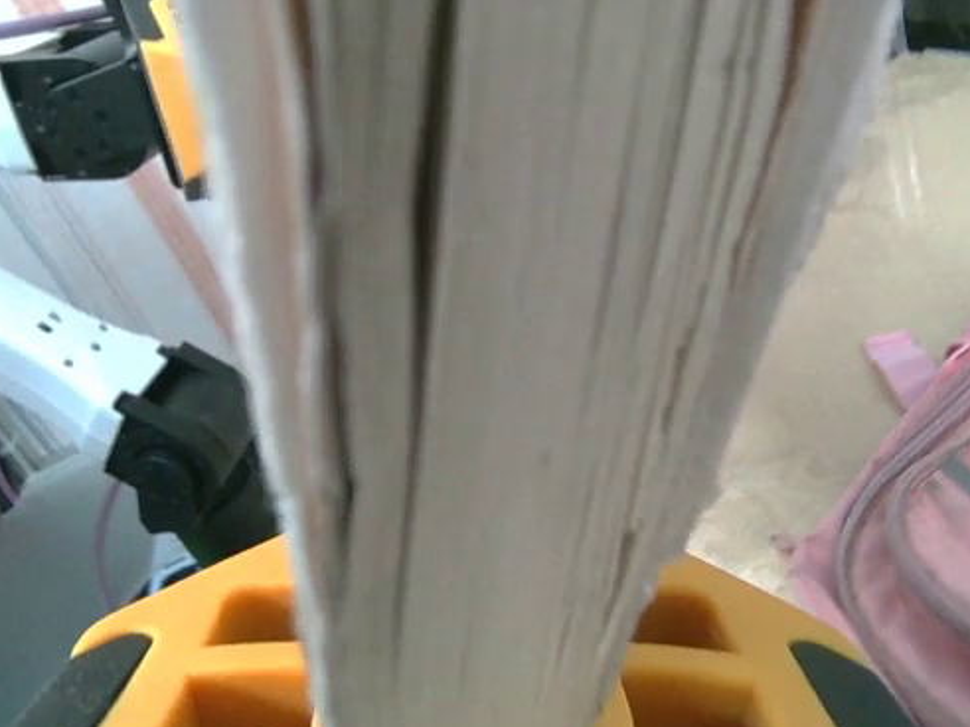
What's the image-vertical offset of the book near (589, 62) from the gripper's line in the wrist camera (cm)?
Estimate: 6.4 cm up.

The gripper should point straight at the backpack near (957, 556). How far must it move in each in-plane direction (cm)?
Jog 16.7 cm to the right and 13.5 cm down.

Where is the book near (589, 62) left-right relative to the gripper fingers, and how far (cm)?
Looks like 0.6 cm to the right.

Project the fingertip-to-backpack vector onto the approach axis: how long is it (cm)?
It's 12.6 cm.

